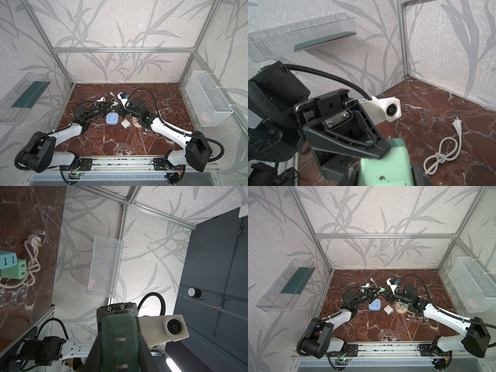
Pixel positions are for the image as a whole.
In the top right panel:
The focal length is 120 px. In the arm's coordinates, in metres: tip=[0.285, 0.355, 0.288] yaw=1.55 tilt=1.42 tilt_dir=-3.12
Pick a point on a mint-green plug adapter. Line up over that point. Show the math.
Mint-green plug adapter: pixel (383, 177)
Spot straight below the gripper: (381, 167)
Offset right in the picture ≈ 0.003 m
Offset up in the picture ≈ -0.010 m
Picture right, in the arm's axes = (cos(yaw), sin(yaw)) = (cos(1.55), sin(1.55)) = (0.021, 1.000)
Picture up, in the arm's axes = (-sin(yaw), cos(yaw)) = (-1.000, 0.021)
Move = offset right · picture right + offset up · picture up = 0.003 · (0.021, 1.000) + (-0.010) · (-1.000, 0.021) = (0.010, 0.003) m
Goal = tip + move = (0.285, 0.355) + (0.010, 0.003) = (0.295, 0.358) m
Distance to move = √(0.010² + 0.003²) = 0.010 m
Already lined up (within 0.02 m)? 0.010 < 0.02, so yes
